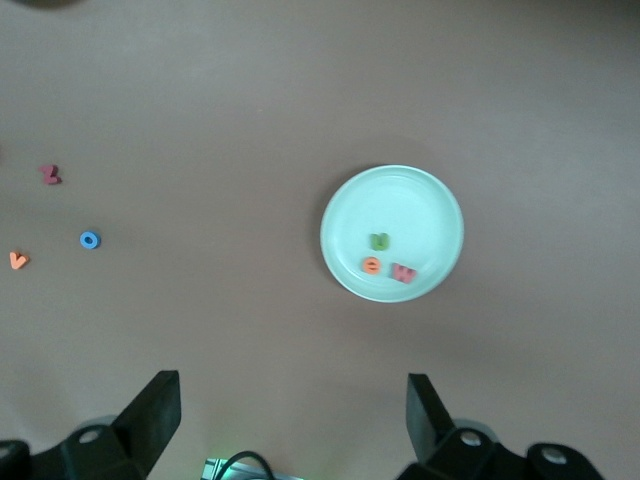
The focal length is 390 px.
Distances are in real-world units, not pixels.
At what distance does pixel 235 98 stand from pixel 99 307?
14.99 inches

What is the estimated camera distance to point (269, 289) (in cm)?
58.8

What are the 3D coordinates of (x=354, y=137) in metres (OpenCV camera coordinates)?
(0.044, -0.143, 0.531)

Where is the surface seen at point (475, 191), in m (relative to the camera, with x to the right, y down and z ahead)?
(0.218, -0.071, 0.550)

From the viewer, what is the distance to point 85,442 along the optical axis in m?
0.102

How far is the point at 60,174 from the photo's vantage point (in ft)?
1.779

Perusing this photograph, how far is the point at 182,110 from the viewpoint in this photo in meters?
0.521

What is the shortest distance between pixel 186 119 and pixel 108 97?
107 mm

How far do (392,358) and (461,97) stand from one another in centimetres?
40.0

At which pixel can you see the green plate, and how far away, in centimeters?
[400, 200], 54.5 centimeters

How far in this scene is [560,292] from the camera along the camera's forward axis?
0.589 metres

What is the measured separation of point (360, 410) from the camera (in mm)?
641

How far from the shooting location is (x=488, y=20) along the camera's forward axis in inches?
19.48

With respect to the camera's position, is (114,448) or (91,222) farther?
(91,222)

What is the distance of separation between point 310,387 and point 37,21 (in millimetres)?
640

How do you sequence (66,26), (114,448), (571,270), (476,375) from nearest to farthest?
(114,448) → (66,26) → (571,270) → (476,375)

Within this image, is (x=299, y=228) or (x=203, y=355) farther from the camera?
(x=203, y=355)

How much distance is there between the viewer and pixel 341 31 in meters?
0.497
